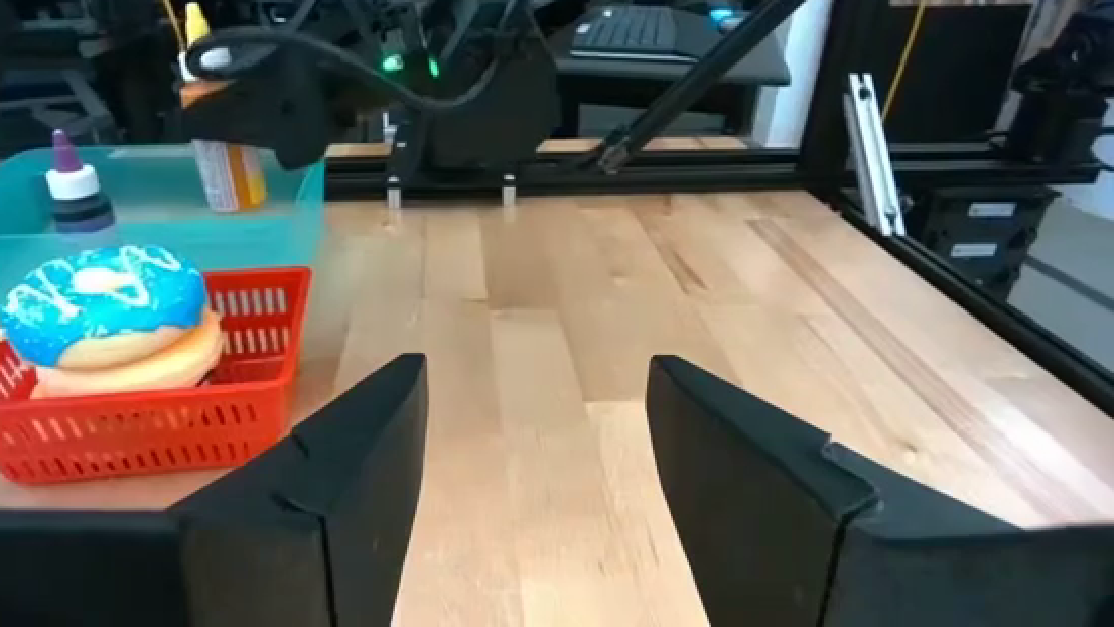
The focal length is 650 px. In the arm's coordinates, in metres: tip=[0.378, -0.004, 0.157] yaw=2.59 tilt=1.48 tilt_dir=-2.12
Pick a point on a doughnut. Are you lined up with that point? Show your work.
Doughnut: at (103, 305)
Where the gripper would land if it went straight down: below the image
Error right in the image ≈ -0.172 m
Error up in the image ≈ 0.155 m
Image right, in the arm's axes = (cos(yaw), sin(yaw)) = (cos(2.59), sin(2.59)) = (-0.852, 0.524)
Image up, in the arm's axes = (-sin(yaw), cos(yaw)) = (-0.524, -0.852)
Move = error right · image right + error up · image up = -0.172 · (-0.852, 0.524) + 0.155 · (-0.524, -0.852) = (0.065, -0.222) m
Goal = tip + move = (0.378, -0.004) + (0.065, -0.222) = (0.443, -0.226) m
Distance to move = √(0.065² + (-0.222)²) = 0.231 m
Lined up (within 0.02 m)? 0.231 ≥ 0.02, so no
